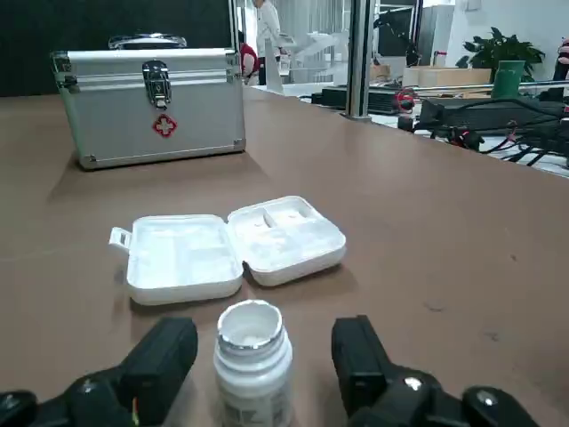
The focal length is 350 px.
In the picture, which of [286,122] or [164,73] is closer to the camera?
[164,73]

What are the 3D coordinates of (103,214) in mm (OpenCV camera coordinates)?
(-196, -2, 364)

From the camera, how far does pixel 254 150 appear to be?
589 millimetres

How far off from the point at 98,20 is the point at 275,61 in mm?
765

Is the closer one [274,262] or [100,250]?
[274,262]

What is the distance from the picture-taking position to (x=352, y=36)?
759 mm

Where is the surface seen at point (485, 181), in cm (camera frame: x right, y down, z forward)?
(24.9, -4.4, 42.8)

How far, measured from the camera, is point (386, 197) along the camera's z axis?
389 mm

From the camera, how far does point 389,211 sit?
0.356 metres

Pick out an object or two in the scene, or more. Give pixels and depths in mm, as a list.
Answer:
- small white medicine bottle (253, 361): 129 mm
- white medicine box (231, 248): 267 mm

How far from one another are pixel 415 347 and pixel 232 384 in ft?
0.369

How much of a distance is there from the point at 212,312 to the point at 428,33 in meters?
5.582

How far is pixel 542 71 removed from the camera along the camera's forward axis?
3.149 m

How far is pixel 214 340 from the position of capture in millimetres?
201

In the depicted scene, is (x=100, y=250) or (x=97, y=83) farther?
(x=97, y=83)

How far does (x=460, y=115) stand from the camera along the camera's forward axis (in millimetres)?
650

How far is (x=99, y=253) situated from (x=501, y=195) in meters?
0.420

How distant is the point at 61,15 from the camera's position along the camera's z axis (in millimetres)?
1388
